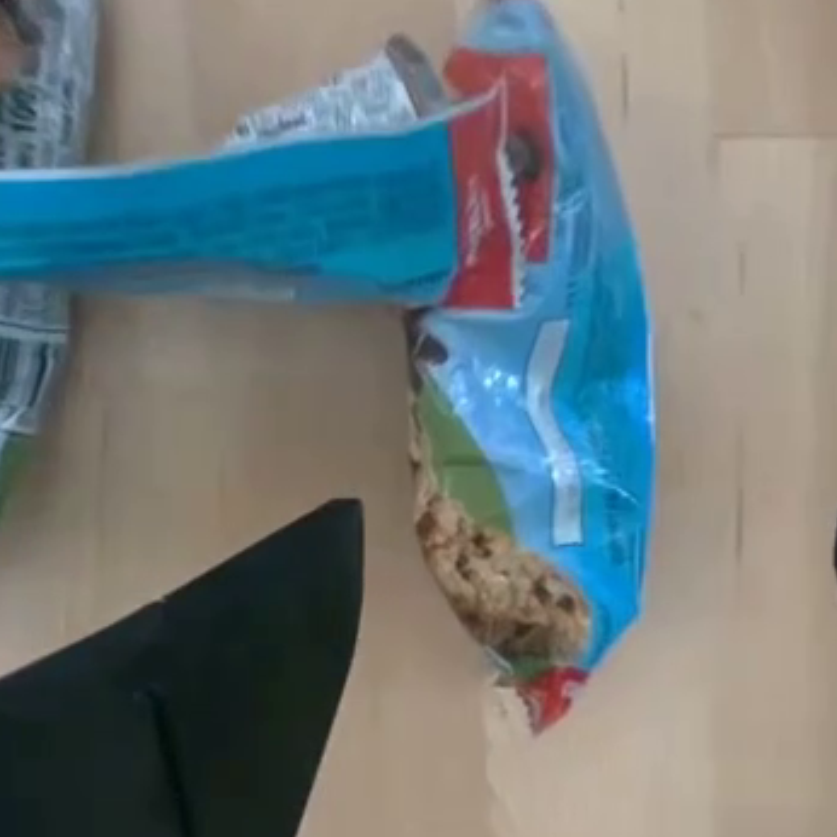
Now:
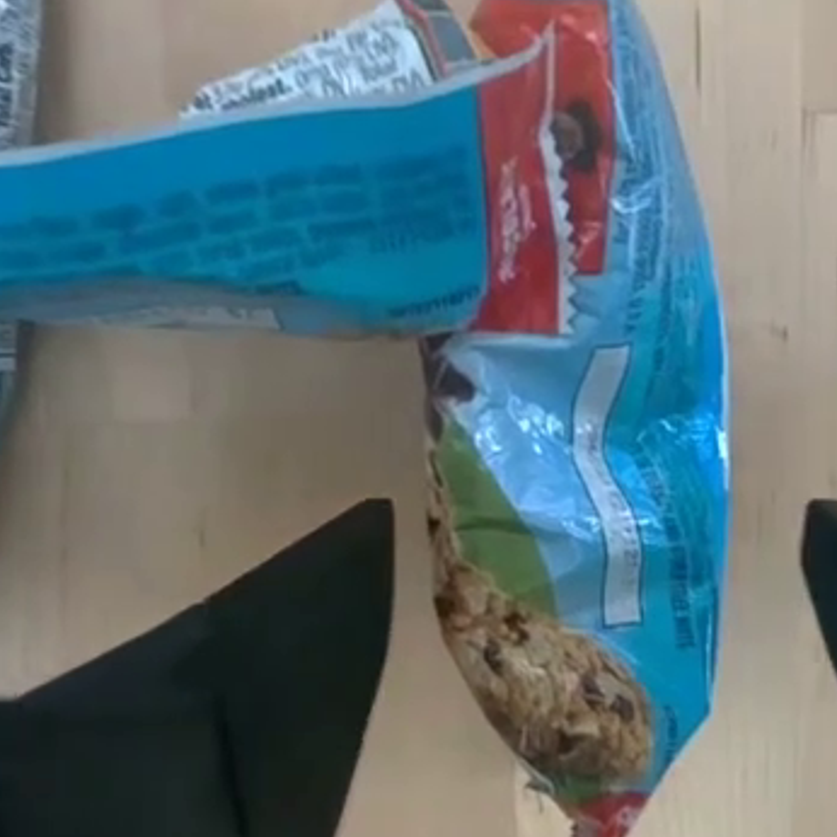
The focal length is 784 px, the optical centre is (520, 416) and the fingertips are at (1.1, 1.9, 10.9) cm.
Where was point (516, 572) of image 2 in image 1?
[481, 500]
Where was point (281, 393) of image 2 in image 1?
[285, 365]
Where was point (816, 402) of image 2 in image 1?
[725, 373]
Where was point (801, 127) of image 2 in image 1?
[708, 147]
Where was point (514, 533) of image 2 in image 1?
[479, 468]
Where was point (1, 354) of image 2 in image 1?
[57, 330]
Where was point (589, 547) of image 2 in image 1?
[540, 480]
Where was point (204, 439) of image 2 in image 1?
[221, 404]
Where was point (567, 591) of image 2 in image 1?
[522, 516]
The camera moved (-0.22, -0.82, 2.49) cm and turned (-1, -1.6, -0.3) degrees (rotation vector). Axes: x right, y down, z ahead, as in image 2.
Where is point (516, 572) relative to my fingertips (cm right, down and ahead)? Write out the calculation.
Match in image 1: (481, 500)
Lens distortion: small
Corrected for the turn = (481, 500) rotated by (1, 1.6, 0.3) degrees = (503, 486)
Disparity in y = 486 - 572 = -86 px
Pixels from centre = 486 - 416 = 70 px
Depth = (focal length * move down - pixels from centre * move ahead) / disparity = (784 * (-0.82) - 70 * 2.49) / (-86) = (-642.88 - 174.3) / (-86) = -817.18 / (-86) = 9.5 cm
Right of the camera = (x - centre x) * depth / focal length = (516 - 520) * 9.5 / 784 = 0.0 cm
Down from the camera = (y - centre y) * depth / focal length = (572 - 416) * 9.5 / 784 = 1.9 cm
From the fingertips = (right, down, depth) - fingertips = (0.0, 1.9, 9.5) - (1.1, 1.9, 10.9) = (-1.1, 0.0, -1.4) cm
Between the fingers? yes
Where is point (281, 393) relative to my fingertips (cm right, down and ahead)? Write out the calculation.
Match in image 1: (285, 365)
Lens distortion: small
Corrected for the turn = (285, 365) rotated by (1, 1.6, 0.3) degrees = (309, 351)
Disparity in y = 351 - 393 = -42 px
Pixels from centre = 351 - 416 = -65 px
Depth = (focal length * move down - pixels from centre * move ahead) / disparity = (784 * (-0.82) - (-65) * 2.49) / (-42) = (-642.88 - (-161.85)) / (-42) = -481.03 / (-42) = 11.5 cm
Right of the camera = (x - centre x) * depth / focal length = (281 - 520) * 11.5 / 784 = -3.5 cm
Down from the camera = (y - centre y) * depth / focal length = (393 - 416) * 11.5 / 784 = -0.3 cm
From the fingertips = (right, down, depth) - fingertips = (-3.5, -0.3, 11.5) - (1.1, 1.9, 10.9) = (-4.6, -2.2, 0.6) cm
Between the fingers? no
